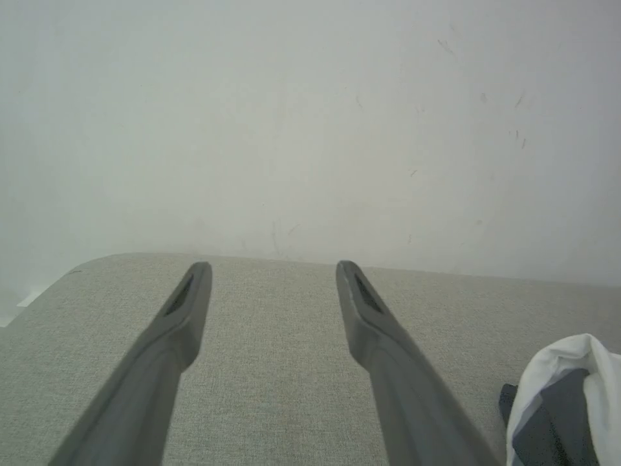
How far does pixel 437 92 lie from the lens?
0.53m

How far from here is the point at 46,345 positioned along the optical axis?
0.29 m

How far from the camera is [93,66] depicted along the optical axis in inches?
18.68

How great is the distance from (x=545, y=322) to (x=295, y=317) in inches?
11.76

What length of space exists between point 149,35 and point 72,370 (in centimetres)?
47.9

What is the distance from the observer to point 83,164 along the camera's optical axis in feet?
1.76

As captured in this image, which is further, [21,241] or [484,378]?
[21,241]

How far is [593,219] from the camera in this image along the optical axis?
2.127ft

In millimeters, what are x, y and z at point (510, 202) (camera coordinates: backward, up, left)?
(-618, 57, -373)

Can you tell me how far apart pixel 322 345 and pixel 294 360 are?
3.2 cm

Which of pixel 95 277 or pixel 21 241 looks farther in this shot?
pixel 21 241

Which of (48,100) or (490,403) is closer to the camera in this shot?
(490,403)

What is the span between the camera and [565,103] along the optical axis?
1.813 ft

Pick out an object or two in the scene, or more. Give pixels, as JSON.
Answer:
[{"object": "garment", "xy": [604, 402]}]

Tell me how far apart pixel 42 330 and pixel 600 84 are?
883 mm

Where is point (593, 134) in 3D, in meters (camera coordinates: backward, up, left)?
(-0.578, 0.176, -0.503)

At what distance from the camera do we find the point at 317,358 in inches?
11.41

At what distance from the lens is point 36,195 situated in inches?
21.80
